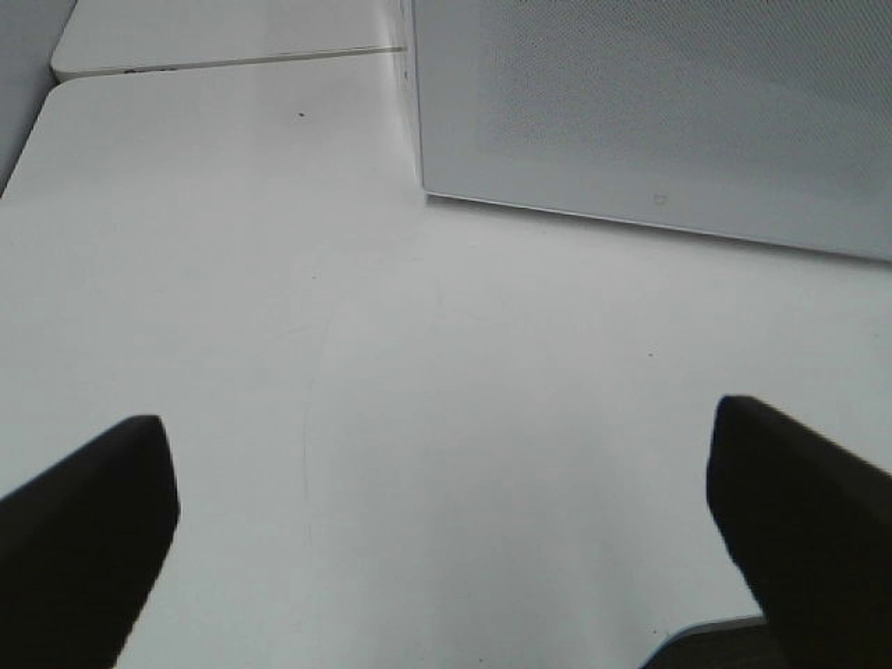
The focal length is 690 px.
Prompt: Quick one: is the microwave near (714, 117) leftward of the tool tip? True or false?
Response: False.

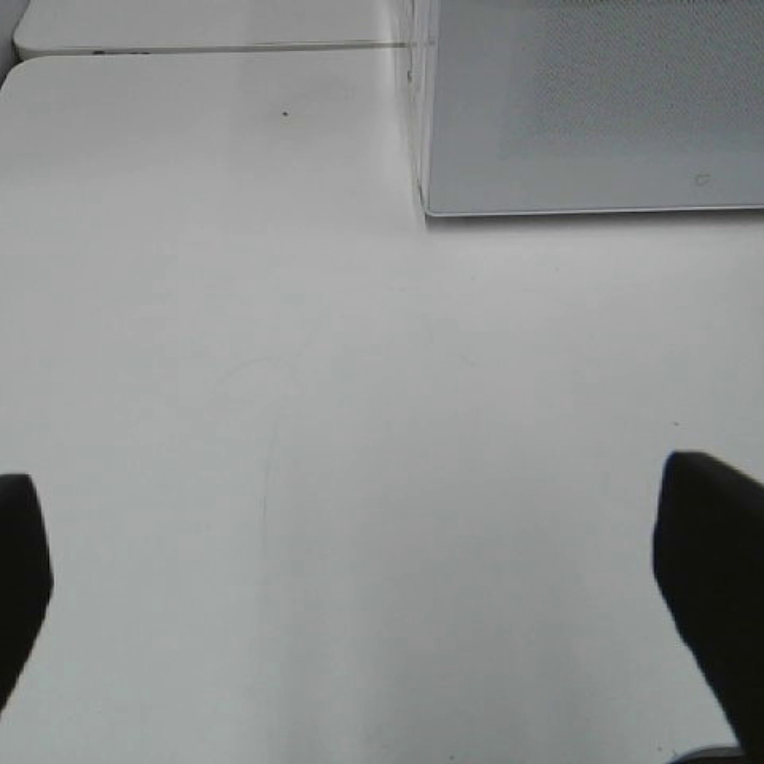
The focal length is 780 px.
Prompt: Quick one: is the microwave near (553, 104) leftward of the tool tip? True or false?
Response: False.

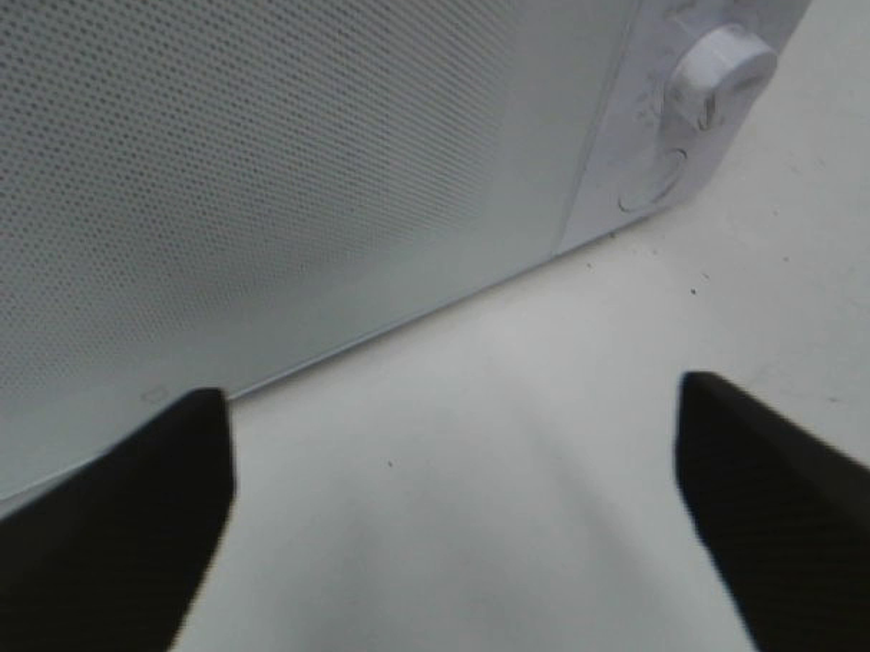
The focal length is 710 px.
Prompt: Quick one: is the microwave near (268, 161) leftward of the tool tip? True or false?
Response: True.

